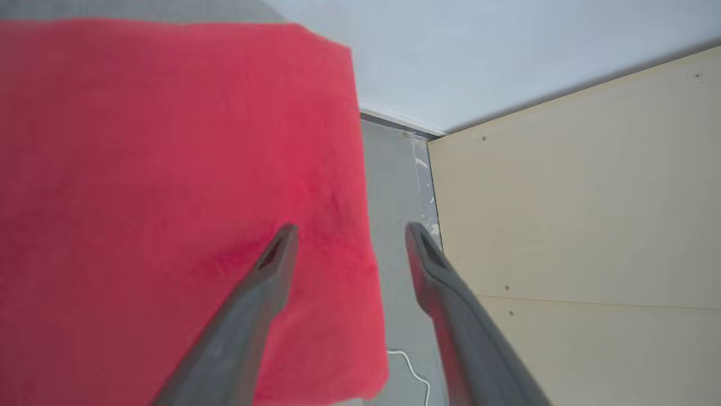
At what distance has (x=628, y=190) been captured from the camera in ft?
1.825

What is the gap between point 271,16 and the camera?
0.881 ft

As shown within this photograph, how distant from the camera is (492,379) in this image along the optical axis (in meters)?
0.058

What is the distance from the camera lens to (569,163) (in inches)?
24.76

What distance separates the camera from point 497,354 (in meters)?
0.062

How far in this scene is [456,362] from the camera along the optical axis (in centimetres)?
6.6

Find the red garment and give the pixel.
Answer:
(168, 197)

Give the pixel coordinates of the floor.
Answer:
(397,186)
